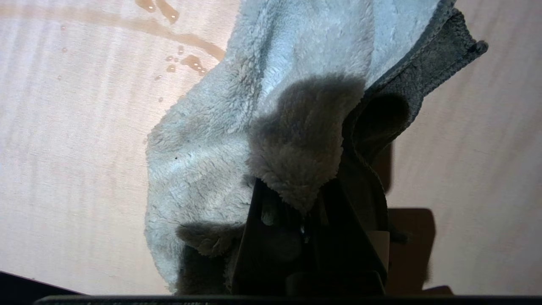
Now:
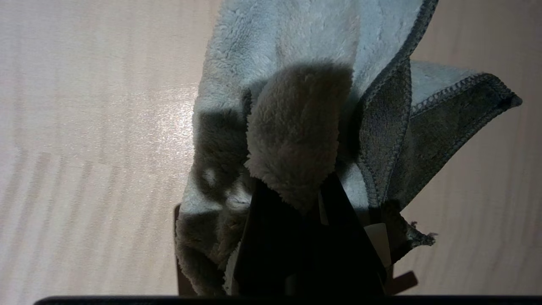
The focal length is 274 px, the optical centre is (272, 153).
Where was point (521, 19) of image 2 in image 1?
out of view
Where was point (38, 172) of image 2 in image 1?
out of view
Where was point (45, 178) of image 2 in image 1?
out of view
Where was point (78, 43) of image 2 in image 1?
out of view
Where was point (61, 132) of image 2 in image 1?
out of view
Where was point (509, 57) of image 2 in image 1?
out of view
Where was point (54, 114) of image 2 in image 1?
out of view
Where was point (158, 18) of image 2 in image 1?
out of view
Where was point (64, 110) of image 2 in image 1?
out of view
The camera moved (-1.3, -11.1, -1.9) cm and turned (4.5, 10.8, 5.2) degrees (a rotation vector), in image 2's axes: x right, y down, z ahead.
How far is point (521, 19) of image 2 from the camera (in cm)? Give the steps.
Match in image 1: out of view, so can't triangulate
Estimated depth ≈ 20.1 cm
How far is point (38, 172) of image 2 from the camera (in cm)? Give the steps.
Match in image 1: out of view, so can't triangulate
Estimated depth ≈ 16.3 cm
